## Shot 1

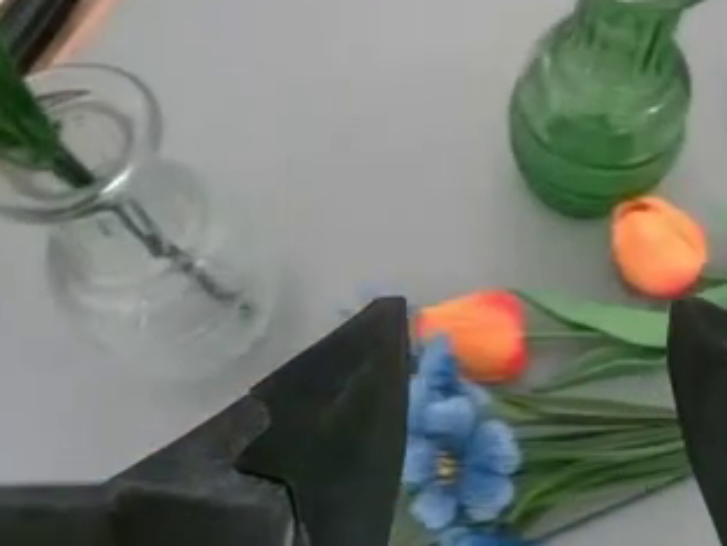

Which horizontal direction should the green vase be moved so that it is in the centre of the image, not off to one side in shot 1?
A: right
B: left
B

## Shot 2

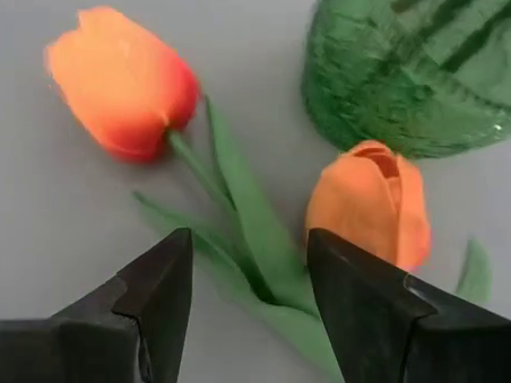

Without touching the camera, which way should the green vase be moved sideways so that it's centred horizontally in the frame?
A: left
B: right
A

